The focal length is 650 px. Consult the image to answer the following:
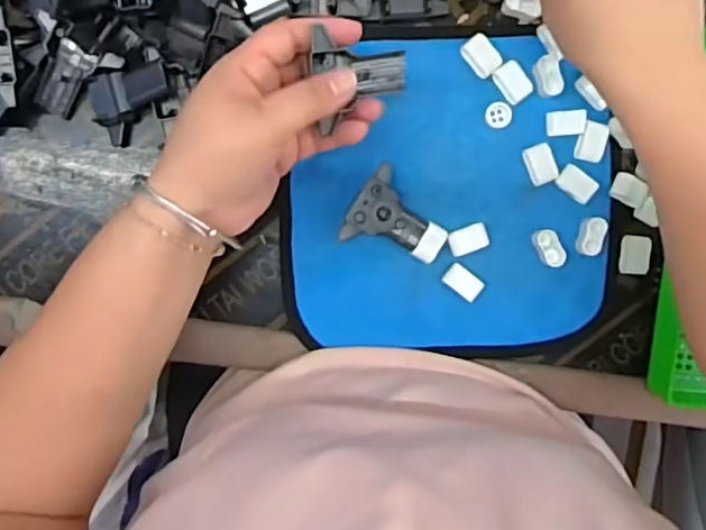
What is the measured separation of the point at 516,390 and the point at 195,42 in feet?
0.999

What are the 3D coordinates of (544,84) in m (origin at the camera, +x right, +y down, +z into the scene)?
(0.125, -0.118, 0.423)

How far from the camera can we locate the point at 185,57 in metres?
0.418

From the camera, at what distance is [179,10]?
400mm

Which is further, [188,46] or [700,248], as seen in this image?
[188,46]

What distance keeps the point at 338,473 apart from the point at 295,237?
186mm

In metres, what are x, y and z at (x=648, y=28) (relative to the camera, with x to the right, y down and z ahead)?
(0.146, -0.117, 0.320)

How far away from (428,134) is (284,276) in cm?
13.6

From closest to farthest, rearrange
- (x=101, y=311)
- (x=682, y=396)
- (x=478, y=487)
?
(x=478, y=487) → (x=101, y=311) → (x=682, y=396)

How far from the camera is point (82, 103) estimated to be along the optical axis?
429mm

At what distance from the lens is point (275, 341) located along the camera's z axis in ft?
1.435

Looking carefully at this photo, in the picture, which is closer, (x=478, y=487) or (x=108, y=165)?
(x=478, y=487)

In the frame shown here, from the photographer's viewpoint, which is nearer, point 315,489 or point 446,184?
point 315,489

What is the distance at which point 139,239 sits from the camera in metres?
0.312

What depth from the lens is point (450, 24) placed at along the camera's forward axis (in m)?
0.433

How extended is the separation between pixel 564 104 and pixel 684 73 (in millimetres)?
108

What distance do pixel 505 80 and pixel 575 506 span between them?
265 millimetres

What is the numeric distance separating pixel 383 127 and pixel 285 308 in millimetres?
138

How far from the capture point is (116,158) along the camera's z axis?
434mm

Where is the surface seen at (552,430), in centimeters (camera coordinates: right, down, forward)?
(11.8, 9.7, 38.1)

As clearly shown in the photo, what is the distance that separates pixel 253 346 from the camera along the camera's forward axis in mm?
435

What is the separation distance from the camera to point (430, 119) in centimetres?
43.3

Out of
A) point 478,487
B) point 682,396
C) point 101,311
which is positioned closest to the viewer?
point 478,487
